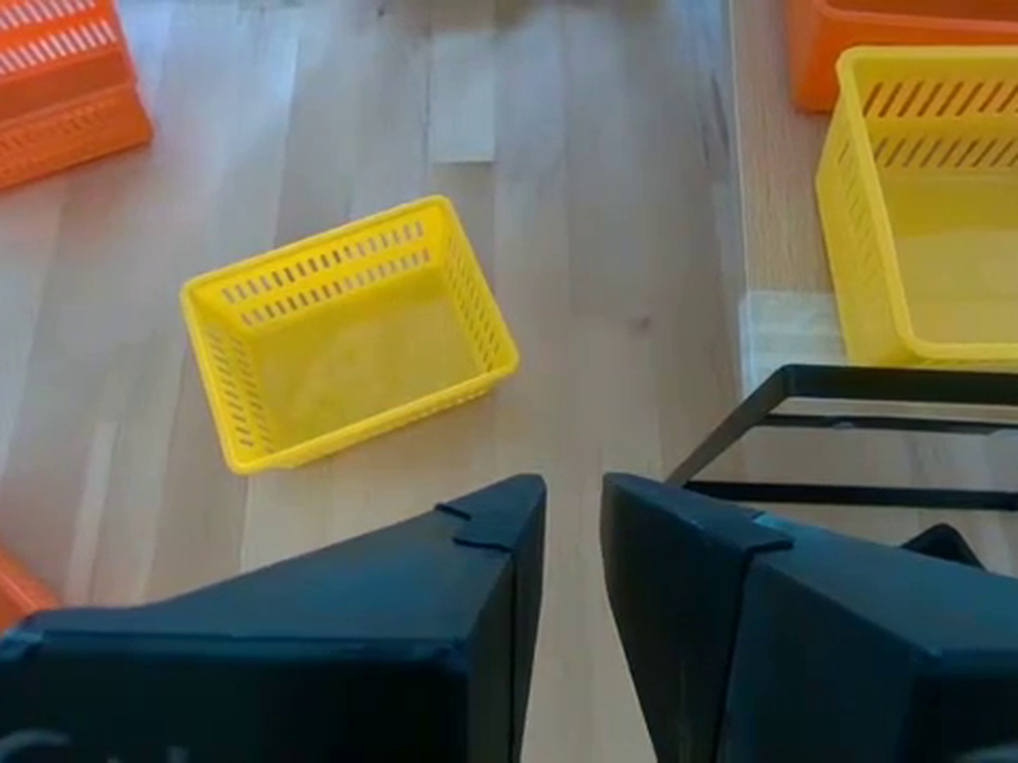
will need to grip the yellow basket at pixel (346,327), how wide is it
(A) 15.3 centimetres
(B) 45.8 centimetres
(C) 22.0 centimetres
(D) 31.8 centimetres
(A)
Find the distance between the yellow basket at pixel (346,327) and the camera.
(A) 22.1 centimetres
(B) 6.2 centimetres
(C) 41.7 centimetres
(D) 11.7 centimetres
(C)
